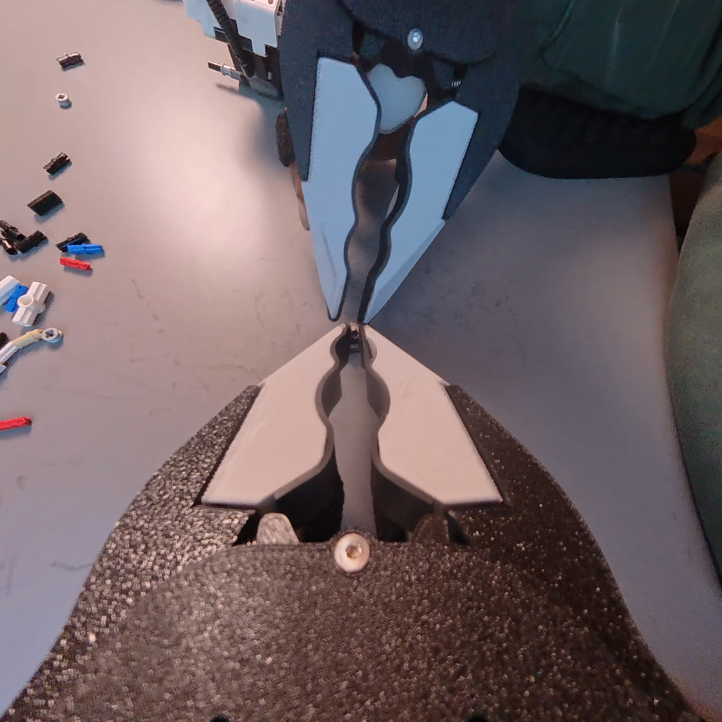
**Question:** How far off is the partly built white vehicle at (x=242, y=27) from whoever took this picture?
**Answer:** It's about 17.9 cm away.

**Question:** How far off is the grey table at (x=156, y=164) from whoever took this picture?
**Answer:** It's about 20.9 cm away.

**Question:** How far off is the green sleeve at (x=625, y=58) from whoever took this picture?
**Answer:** It's about 19.7 cm away.

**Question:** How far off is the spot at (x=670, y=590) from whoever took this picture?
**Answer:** It's about 15.7 cm away.

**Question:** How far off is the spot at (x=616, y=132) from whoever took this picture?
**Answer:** It's about 24.5 cm away.

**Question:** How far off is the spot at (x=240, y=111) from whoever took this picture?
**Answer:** It's about 23.4 cm away.

